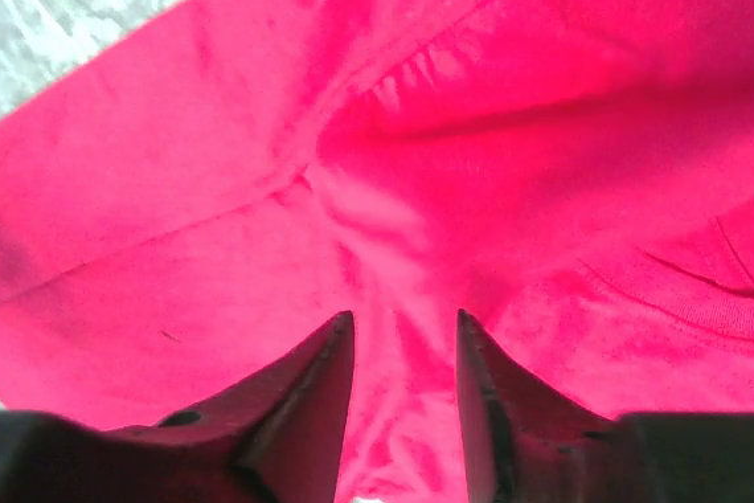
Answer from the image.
1. Looking at the image, how far left or right of the fingertips is the bright crimson-red cloth t-shirt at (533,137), in centimetres? No need to be exact. Spell it out.
Right five centimetres.
2. What's the approach-axis offset to the bright crimson-red cloth t-shirt from the fingertips, in centimetres? No need to be exact. Spell it out.
Nine centimetres.
